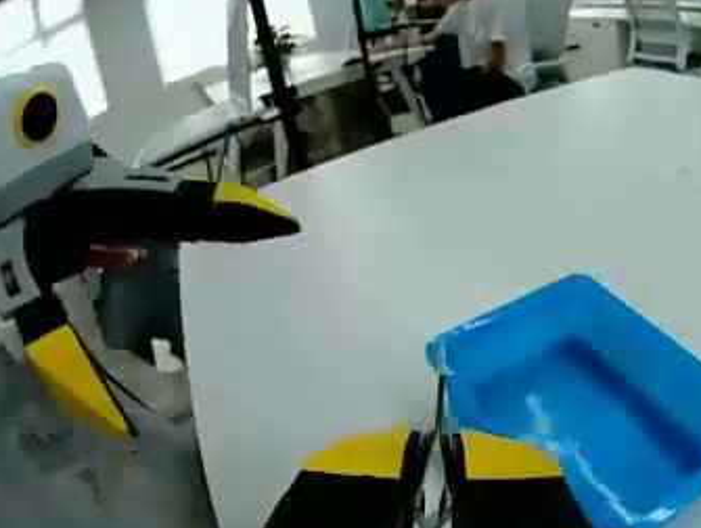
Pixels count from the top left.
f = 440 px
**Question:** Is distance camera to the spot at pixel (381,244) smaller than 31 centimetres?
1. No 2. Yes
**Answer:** 1

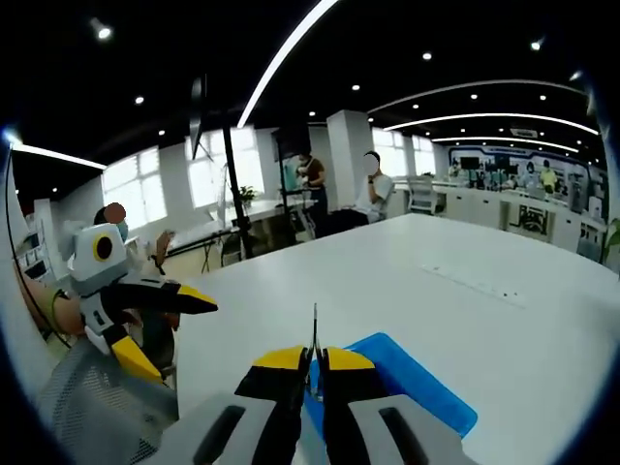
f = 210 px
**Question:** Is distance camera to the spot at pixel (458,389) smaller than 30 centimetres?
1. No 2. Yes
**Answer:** 2

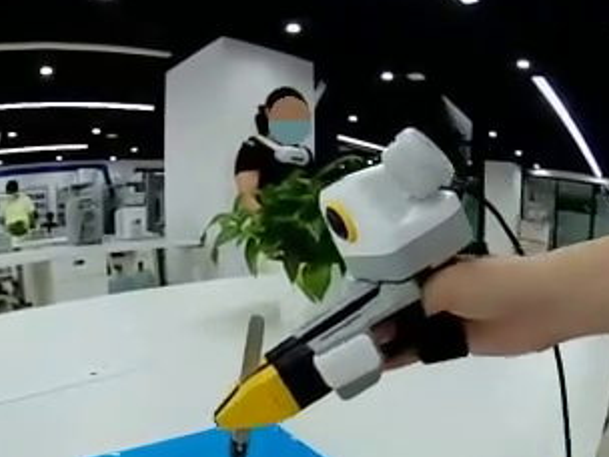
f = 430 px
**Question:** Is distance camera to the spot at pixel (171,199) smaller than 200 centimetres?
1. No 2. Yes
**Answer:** 1

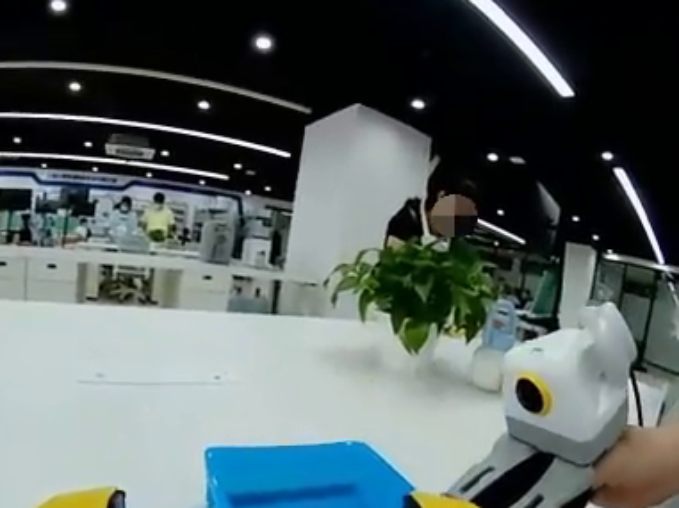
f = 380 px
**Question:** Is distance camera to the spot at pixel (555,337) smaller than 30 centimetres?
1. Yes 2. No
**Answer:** 1

